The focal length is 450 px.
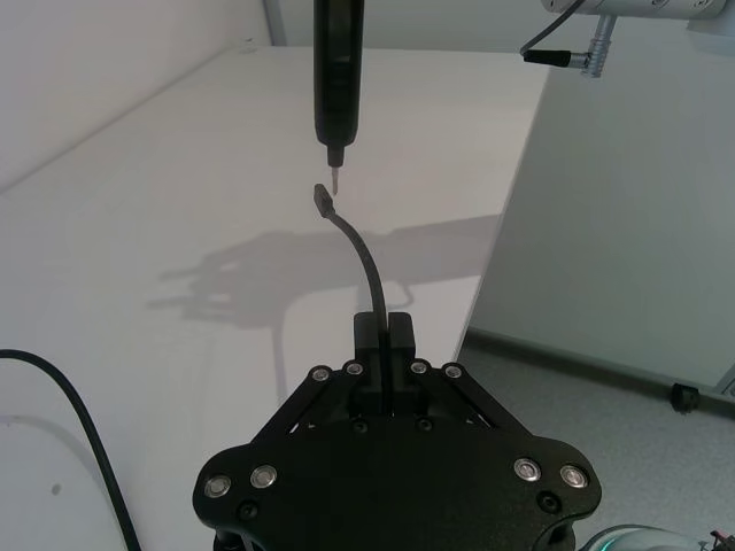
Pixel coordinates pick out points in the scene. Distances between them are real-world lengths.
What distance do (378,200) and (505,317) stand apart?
75.2 cm

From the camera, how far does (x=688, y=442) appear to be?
0.94 m

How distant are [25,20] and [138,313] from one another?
414mm

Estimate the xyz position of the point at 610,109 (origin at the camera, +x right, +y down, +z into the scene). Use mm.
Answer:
(387, -267, 711)

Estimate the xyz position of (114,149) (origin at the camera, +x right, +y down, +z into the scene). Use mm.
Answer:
(-313, -158, 556)

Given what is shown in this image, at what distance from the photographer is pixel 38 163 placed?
553 millimetres

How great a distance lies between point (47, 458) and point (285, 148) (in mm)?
366

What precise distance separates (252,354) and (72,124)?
486 millimetres

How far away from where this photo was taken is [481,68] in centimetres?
60.8

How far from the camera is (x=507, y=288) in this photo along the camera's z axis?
101.3 centimetres

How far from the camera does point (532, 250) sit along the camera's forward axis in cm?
92.5

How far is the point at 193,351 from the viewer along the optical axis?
1.024 ft

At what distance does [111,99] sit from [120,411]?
20.65 inches

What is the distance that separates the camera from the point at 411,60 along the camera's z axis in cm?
66.0

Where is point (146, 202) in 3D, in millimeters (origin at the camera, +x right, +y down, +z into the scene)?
(-223, -76, 456)

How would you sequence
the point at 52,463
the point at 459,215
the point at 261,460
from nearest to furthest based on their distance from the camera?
the point at 261,460 < the point at 52,463 < the point at 459,215

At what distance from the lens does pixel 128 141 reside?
0.57 m

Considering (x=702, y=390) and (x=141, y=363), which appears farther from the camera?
(x=702, y=390)

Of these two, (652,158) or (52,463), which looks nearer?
(52,463)

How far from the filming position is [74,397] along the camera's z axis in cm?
28.0

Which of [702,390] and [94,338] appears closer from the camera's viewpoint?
[94,338]

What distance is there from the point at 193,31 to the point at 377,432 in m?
0.81

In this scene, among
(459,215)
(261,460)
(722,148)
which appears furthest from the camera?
(722,148)
